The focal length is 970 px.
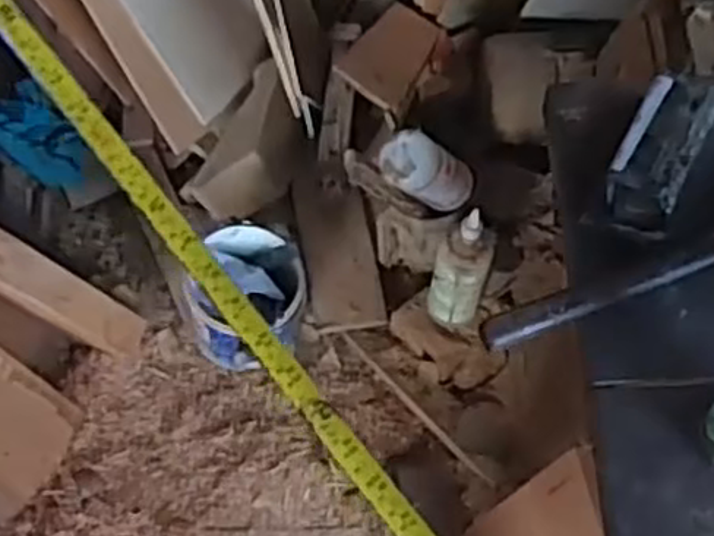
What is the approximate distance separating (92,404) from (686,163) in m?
1.221

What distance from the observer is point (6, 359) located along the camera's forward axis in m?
1.524

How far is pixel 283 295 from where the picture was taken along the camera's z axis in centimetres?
160.0

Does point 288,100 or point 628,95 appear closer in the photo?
point 628,95

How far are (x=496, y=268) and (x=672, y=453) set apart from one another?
38.71 inches

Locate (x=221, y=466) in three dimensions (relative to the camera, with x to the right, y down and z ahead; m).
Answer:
(-0.229, 0.336, 1.622)

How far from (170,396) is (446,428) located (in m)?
0.491

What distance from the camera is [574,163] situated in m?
0.842

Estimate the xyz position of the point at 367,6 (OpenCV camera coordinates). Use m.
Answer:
(0.024, -0.544, 2.064)

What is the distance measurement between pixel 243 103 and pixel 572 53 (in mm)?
612

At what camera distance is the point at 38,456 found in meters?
1.601

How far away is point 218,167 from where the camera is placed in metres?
1.805

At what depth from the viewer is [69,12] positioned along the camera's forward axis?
1.764 meters

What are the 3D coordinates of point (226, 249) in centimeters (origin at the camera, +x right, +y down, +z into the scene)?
(-21.5, -2.9, 160.3)

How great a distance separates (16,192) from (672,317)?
1449 mm

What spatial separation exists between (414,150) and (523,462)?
1.801 ft

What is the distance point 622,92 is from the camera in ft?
2.805

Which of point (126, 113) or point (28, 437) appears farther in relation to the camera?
point (126, 113)

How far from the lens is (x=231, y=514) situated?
5.195 feet

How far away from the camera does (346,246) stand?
179.7cm

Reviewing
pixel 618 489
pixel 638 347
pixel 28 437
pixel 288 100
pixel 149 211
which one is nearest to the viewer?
pixel 149 211

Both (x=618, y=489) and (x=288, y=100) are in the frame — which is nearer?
(x=618, y=489)

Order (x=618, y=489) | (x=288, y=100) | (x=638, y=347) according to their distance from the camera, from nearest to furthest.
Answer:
1. (x=618, y=489)
2. (x=638, y=347)
3. (x=288, y=100)
